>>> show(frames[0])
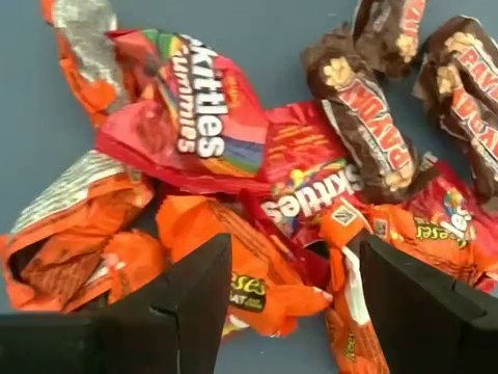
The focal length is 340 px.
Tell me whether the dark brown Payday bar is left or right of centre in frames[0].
right
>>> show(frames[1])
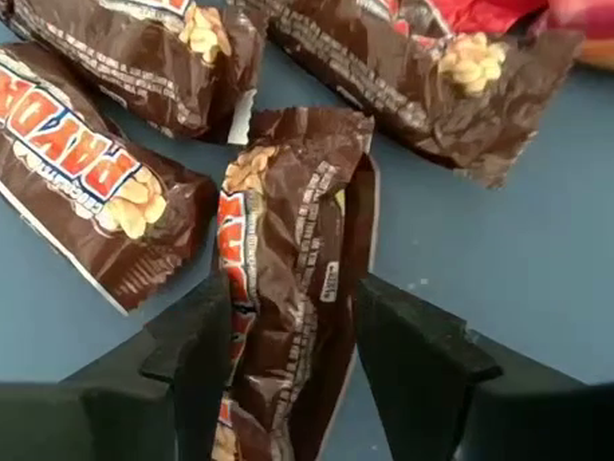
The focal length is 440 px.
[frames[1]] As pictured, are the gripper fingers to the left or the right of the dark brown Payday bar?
right
